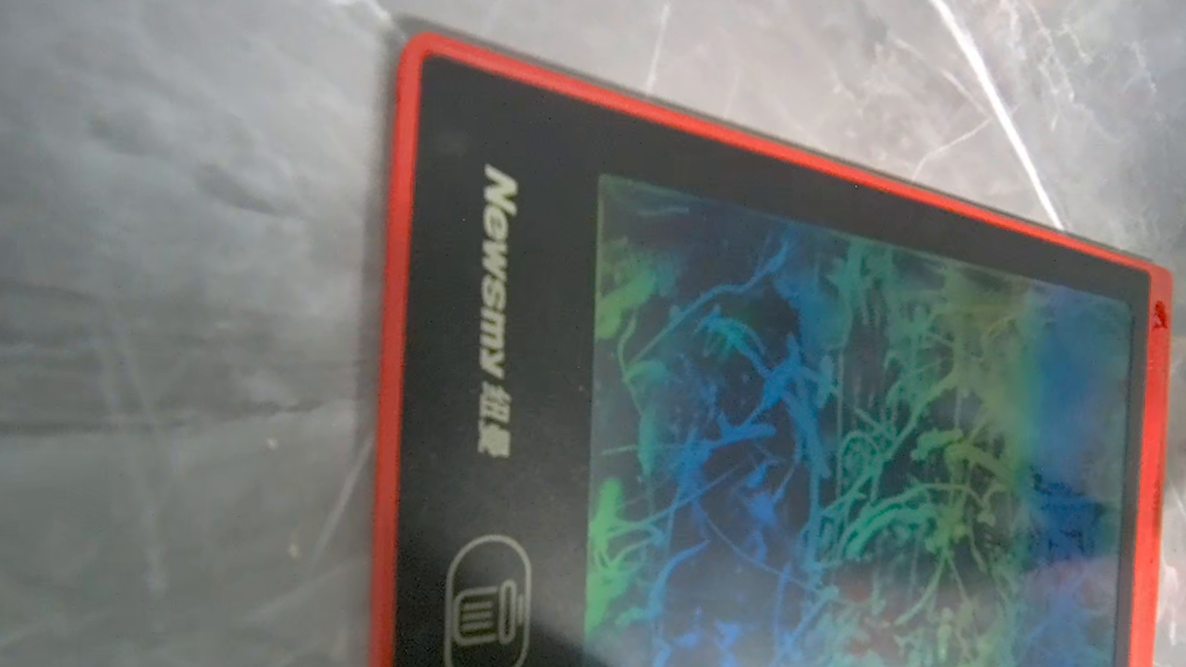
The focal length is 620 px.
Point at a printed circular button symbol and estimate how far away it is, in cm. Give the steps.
Location: (492, 567)
Endpoints: (445, 612), (529, 615)
Span in pixels = √((529 - 445)² + (615 - 612)²) = 84 px
Physical span ≈ 1.1 cm
Depth = focal length × physical span / span in pixels = 620 × 1.1 / 84 = 8.1 cm
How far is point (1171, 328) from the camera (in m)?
0.19
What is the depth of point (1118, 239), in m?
0.17
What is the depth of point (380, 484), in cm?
8.0
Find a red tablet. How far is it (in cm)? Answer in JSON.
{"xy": [776, 401], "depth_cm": 10.9}
